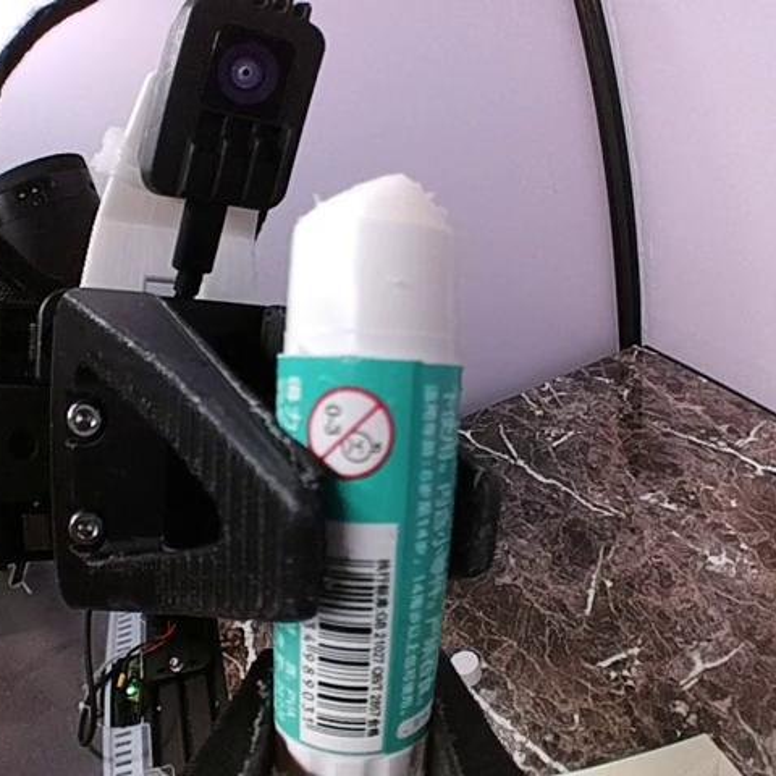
With depth held fixed, what translation aligns the gripper with the white domed cap at <372, 278>? (Unit: mm) Just the number. Count left and down as positive. Answer: [-2, -72]
sideways and vertical correction to aim the gripper at the glue stick? (Unit: mm) Just the number. Positive means left and down. Answer: [-2, -63]
